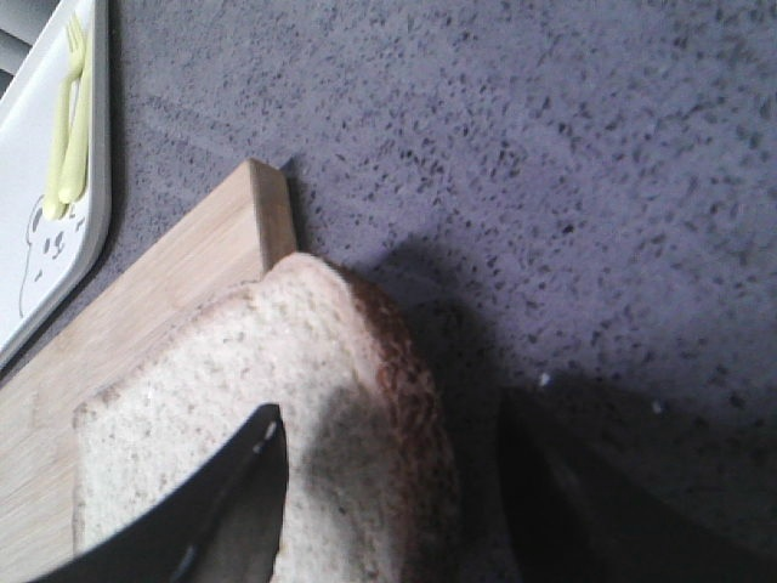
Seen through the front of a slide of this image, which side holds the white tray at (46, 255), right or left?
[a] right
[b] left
b
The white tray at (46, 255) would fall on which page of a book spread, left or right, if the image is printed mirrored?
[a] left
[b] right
b
